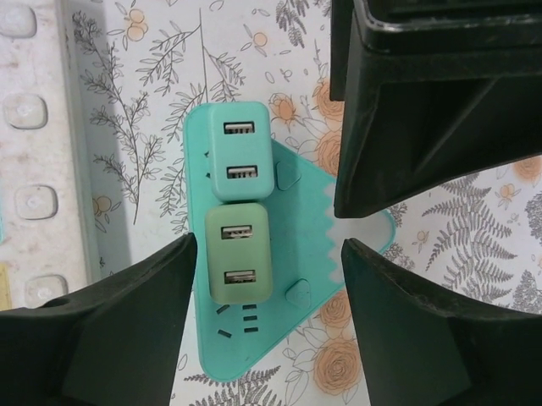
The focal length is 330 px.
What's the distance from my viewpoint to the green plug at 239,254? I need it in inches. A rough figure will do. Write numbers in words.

Five inches.

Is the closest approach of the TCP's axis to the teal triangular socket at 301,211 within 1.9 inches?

Yes.

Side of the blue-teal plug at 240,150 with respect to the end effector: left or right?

Left.

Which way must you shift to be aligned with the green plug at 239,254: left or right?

Left.

